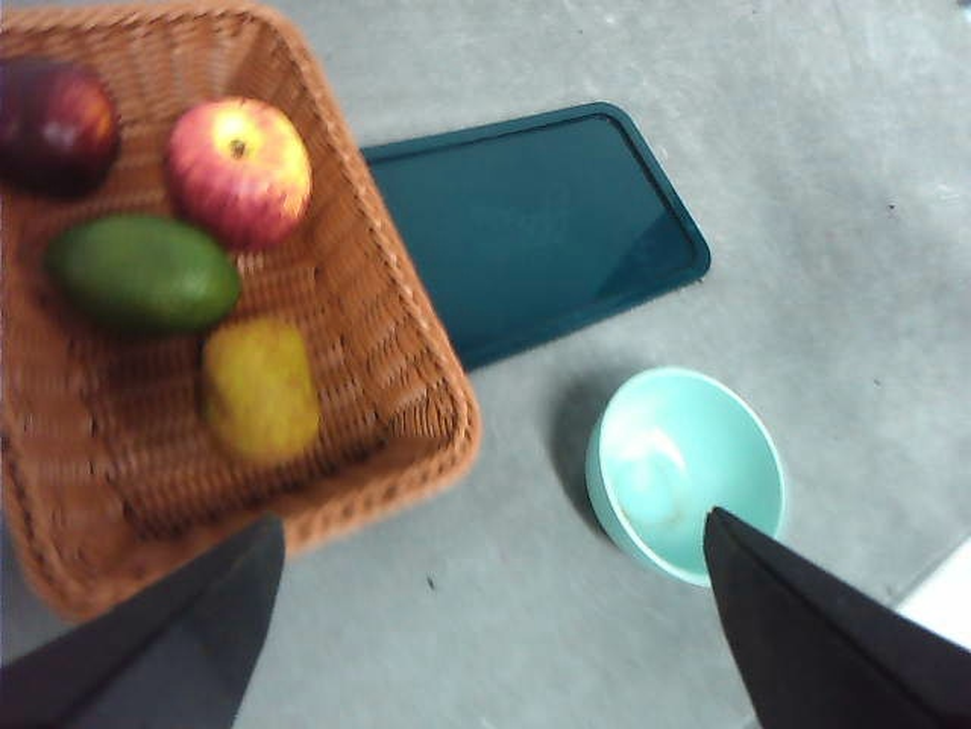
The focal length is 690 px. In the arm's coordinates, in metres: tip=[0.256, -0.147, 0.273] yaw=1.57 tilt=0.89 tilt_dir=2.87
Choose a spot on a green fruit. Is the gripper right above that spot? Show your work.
Green fruit: at (141, 275)
Spot straight below the gripper: (342, 662)
Gap right in the picture ≈ -0.113 m
Gap up in the picture ≈ 0.154 m
Picture right, in the arm's axes = (cos(yaw), sin(yaw)) = (cos(1.57), sin(1.57)) = (0.001, 1.000)
Picture up, in the arm's axes = (-sin(yaw), cos(yaw)) = (-1.000, 0.001)
Move = gap right * picture right + gap up * picture up = -0.113 * (0.001, 1.000) + 0.154 * (-1.000, 0.001) = (-0.154, -0.113) m
Goal = tip + move = (0.256, -0.147) + (-0.154, -0.113) = (0.102, -0.260) m
Distance to move = sqrt((-0.154)^2 + (-0.113)^2) = 0.191 m
Lined up (within 0.02 m)? 0.191 >= 0.02, so no
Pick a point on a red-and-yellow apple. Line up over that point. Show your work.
Red-and-yellow apple: at (238, 170)
Spot straight below the gripper: (342, 662)
Gap right in the picture ≈ -0.080 m
Gap up in the picture ≈ 0.210 m
Picture right, in the arm's axes = (cos(yaw), sin(yaw)) = (cos(1.57), sin(1.57)) = (0.001, 1.000)
Picture up, in the arm's axes = (-sin(yaw), cos(yaw)) = (-1.000, 0.001)
Move = gap right * picture right + gap up * picture up = -0.080 * (0.001, 1.000) + 0.210 * (-1.000, 0.001) = (-0.210, -0.080) m
Goal = tip + move = (0.256, -0.147) + (-0.210, -0.080) = (0.046, -0.227) m
Distance to move = sqrt((-0.210)^2 + (-0.080)^2) = 0.225 m
Lined up before the move (within 0.02 m)? 0.225 >= 0.02, so no
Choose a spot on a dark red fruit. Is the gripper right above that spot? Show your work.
Dark red fruit: at (53, 123)
Spot straight below the gripper: (342, 662)
Gap right in the picture ≈ -0.163 m
Gap up in the picture ≈ 0.221 m
Picture right, in the arm's axes = (cos(yaw), sin(yaw)) = (cos(1.57), sin(1.57)) = (0.001, 1.000)
Picture up, in the arm's axes = (-sin(yaw), cos(yaw)) = (-1.000, 0.001)
Move = gap right * picture right + gap up * picture up = -0.163 * (0.001, 1.000) + 0.221 * (-1.000, 0.001) = (-0.221, -0.163) m
Goal = tip + move = (0.256, -0.147) + (-0.221, -0.163) = (0.035, -0.310) m
Distance to move = sqrt((-0.221)^2 + (-0.163)^2) = 0.275 m
Lined up (within 0.02 m)? 0.275 >= 0.02, so no
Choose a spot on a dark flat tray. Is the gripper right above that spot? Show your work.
Dark flat tray: at (531, 220)
Spot straight below the gripper: (342, 662)
Gap right in the picture ≈ 0.101 m
Gap up in the picture ≈ 0.283 m
Picture right, in the arm's axes = (cos(yaw), sin(yaw)) = (cos(1.57), sin(1.57)) = (0.001, 1.000)
Picture up, in the arm's axes = (-sin(yaw), cos(yaw)) = (-1.000, 0.001)
Move = gap right * picture right + gap up * picture up = 0.101 * (0.001, 1.000) + 0.283 * (-1.000, 0.001) = (-0.283, 0.101) m
Goal = tip + move = (0.256, -0.147) + (-0.283, 0.101) = (-0.027, -0.046) m
Distance to move = sqrt((-0.283)^2 + 0.101^2) = 0.300 m
Lined up (within 0.02 m)? 0.300 >= 0.02, so no
